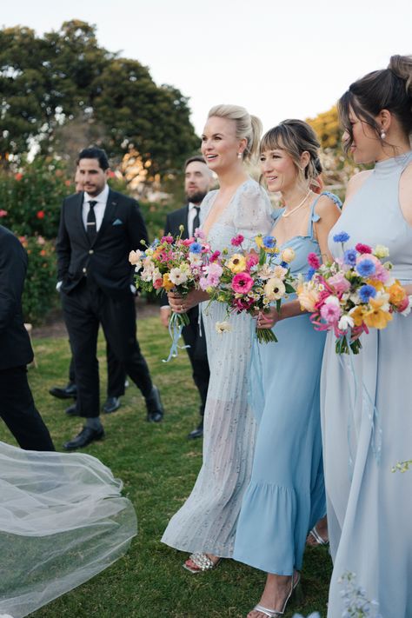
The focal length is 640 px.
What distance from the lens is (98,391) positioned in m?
6.07

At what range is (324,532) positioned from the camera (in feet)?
13.5

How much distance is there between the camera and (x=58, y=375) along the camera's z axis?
8805mm

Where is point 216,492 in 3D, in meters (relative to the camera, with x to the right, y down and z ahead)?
(0.06, 1.08, 3.79)

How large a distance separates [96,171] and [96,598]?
3.87 metres

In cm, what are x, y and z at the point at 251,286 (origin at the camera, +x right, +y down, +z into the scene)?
(20, -10, 286)

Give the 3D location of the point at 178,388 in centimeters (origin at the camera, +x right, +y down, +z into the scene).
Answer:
(-34, 98, 791)

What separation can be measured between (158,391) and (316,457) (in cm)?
401

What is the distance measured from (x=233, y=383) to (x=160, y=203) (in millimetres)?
14821

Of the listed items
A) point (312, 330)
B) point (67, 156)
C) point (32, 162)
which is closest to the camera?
point (312, 330)

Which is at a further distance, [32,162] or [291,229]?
[32,162]

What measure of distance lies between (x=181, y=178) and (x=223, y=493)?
32.0 meters

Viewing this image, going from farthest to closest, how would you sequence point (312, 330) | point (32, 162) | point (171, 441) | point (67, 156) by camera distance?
point (67, 156) → point (32, 162) → point (171, 441) → point (312, 330)

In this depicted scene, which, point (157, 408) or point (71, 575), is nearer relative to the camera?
point (71, 575)

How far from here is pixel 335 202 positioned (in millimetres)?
3355

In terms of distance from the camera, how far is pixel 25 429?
4.31m

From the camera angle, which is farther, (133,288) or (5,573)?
(133,288)

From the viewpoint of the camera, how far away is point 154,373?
28.8ft

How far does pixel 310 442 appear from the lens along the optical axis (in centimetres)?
336

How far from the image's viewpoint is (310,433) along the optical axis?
3357 millimetres

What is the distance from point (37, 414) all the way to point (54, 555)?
1064 millimetres

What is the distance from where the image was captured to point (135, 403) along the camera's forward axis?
738cm

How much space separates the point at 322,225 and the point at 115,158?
30677 mm
